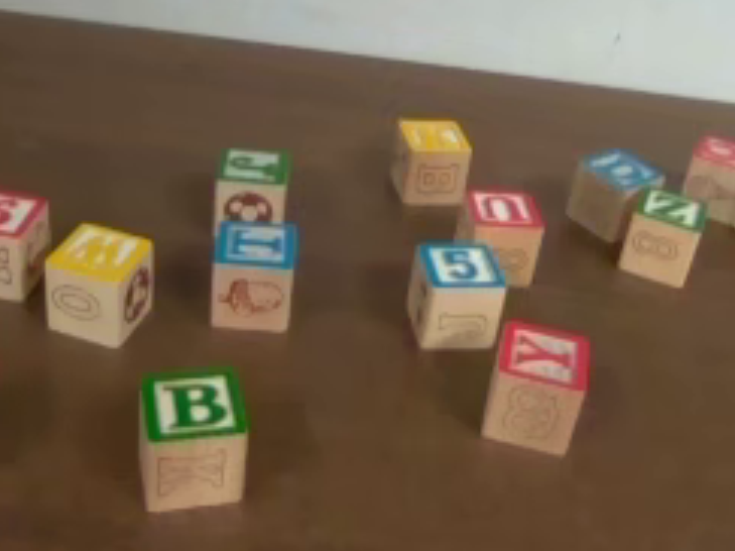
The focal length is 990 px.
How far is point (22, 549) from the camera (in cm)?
28.3
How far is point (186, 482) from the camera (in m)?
0.297
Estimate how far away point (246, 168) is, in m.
0.425
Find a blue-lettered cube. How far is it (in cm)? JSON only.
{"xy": [255, 246], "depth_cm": 37.3}
